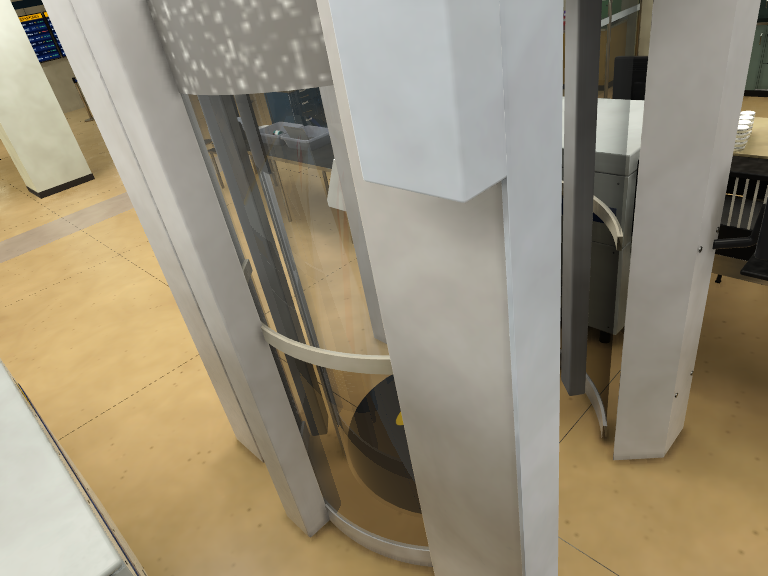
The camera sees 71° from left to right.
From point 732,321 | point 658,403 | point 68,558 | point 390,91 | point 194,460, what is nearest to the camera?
point 390,91

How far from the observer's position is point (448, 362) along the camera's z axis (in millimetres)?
1455

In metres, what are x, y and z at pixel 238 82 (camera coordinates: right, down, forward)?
(-0.373, -0.527, 1.384)

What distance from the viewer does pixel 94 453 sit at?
10.959 ft

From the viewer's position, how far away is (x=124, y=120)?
1.650m

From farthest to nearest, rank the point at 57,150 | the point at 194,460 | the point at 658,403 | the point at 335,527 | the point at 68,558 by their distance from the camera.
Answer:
the point at 57,150 → the point at 194,460 → the point at 335,527 → the point at 658,403 → the point at 68,558

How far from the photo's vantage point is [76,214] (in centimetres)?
728.5

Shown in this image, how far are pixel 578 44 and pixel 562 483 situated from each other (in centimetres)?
196.0

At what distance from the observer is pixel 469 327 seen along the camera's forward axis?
131.7 cm

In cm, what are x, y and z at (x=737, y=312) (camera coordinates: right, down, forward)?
(226.3, 15.7, 345.6)

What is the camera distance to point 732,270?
2.689 m

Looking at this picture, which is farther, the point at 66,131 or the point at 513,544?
the point at 66,131

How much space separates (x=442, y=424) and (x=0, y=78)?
28.297 ft

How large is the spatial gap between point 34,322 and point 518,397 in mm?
5034

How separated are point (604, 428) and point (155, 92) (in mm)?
2593

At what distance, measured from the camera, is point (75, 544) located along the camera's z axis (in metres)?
1.346

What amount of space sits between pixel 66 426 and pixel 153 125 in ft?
9.404

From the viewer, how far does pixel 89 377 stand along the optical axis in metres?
4.034

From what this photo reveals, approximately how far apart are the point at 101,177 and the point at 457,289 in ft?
29.214

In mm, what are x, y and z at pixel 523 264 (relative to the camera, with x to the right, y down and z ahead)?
(289, -49, 1117)

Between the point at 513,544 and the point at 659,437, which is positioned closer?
the point at 513,544

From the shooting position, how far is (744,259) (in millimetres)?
2613

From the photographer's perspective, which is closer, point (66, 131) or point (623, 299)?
point (623, 299)
